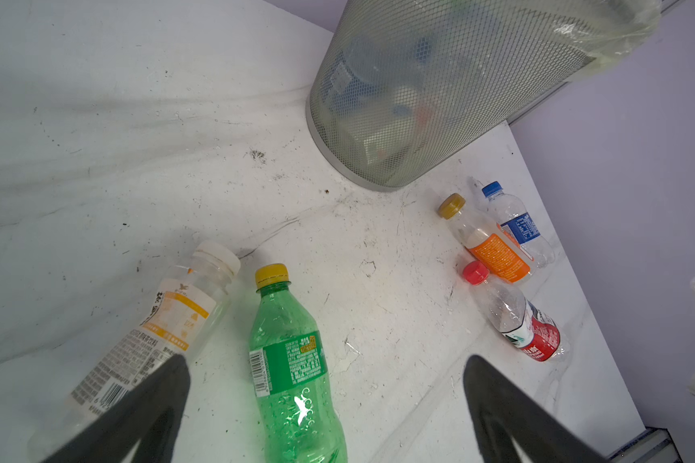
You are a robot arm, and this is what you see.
Horizontal direction the white-capped bottle located at (x=191, y=300) must be moved in the image to align with the gripper: right.
Given the location of the white-capped bottle located at (x=191, y=300), the move that brings the green soda bottle located at (x=304, y=433) there in camera terms is 8.1 centimeters to the left, 9.2 centimeters up and 0.3 centimeters back.
